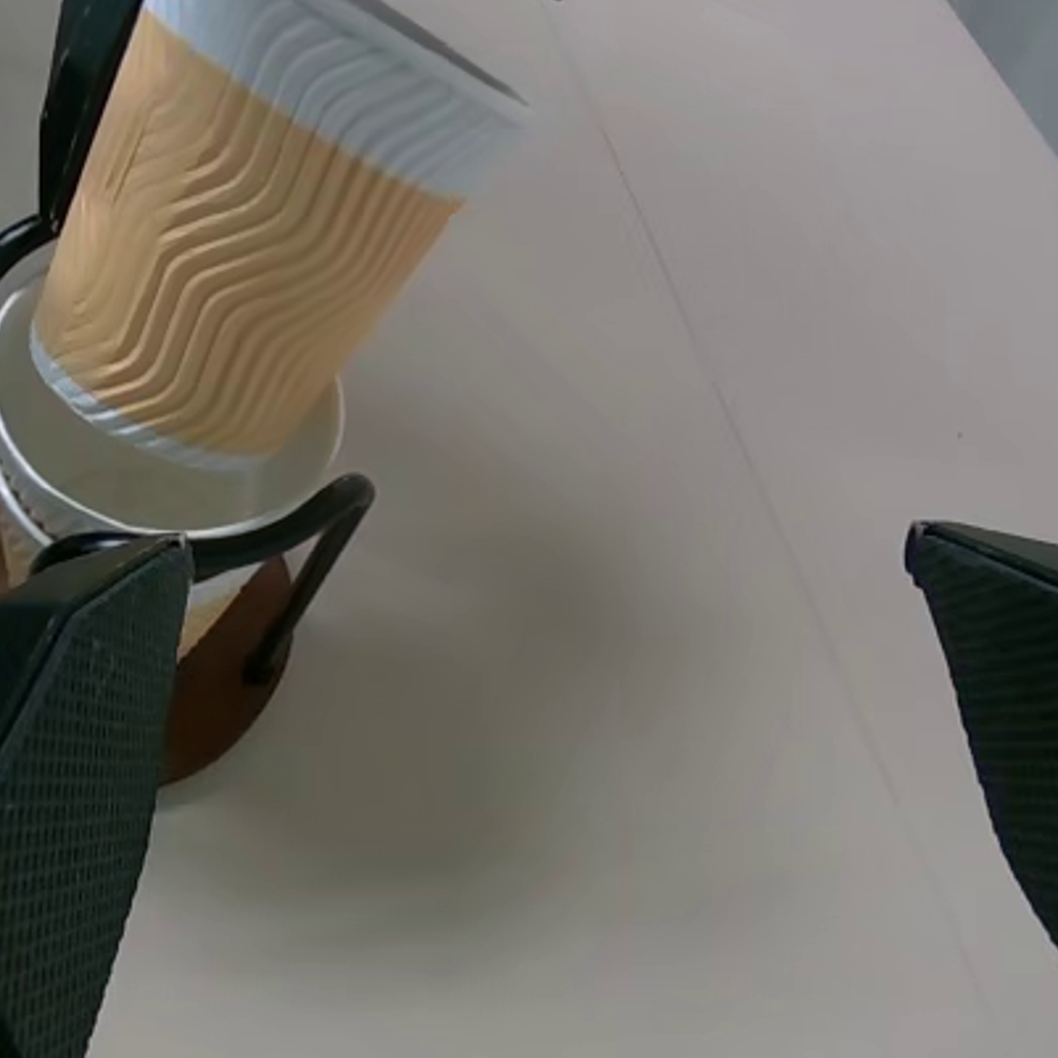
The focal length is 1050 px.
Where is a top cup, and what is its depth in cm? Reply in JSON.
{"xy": [288, 146], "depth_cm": 16.3}
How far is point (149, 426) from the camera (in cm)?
19.3
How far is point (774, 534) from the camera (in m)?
0.401
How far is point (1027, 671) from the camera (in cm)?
8.3
